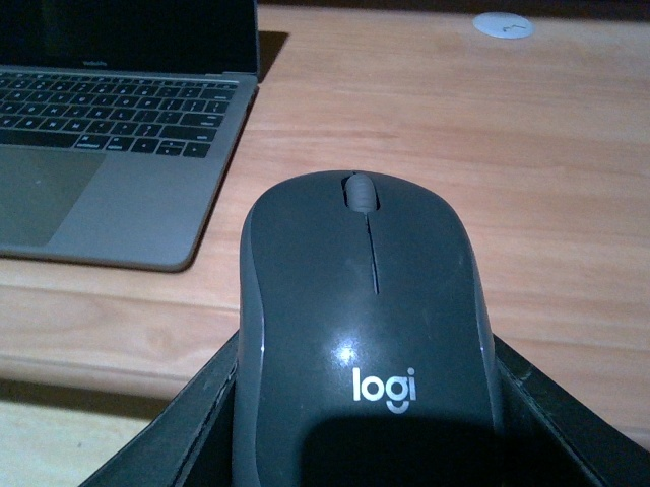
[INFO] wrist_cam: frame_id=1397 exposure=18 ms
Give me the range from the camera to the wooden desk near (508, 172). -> 0.284 meters
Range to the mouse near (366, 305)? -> 0.079 meters
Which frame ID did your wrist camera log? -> Frame ID 1397
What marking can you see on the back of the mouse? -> It has the word "logi" in white letters.
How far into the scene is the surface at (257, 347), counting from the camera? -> 0.078 meters
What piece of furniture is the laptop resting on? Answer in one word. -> Table
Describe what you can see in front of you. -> A dark computer mouse is close to me, between the dark jaws of my gripper. Behind it is a wooden table with an open grey laptop on the left. A small, flat, whitish disc lies near the far edge on the right.
